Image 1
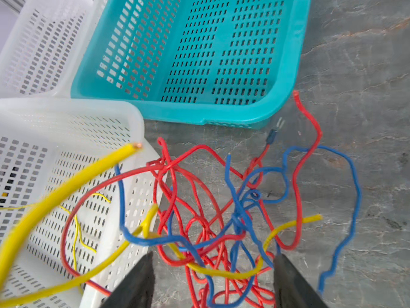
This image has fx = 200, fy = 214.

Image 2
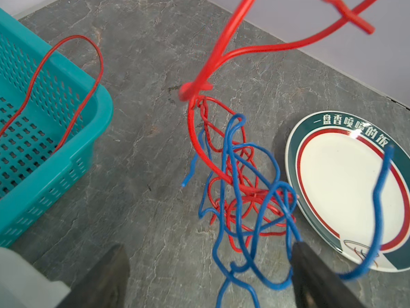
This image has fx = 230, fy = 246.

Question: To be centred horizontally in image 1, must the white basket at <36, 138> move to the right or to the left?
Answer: right

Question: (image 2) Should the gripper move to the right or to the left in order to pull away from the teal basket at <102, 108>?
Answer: right

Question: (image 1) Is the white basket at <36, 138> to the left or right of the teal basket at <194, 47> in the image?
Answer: left

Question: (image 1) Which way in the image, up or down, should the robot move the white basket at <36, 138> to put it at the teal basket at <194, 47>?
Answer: up

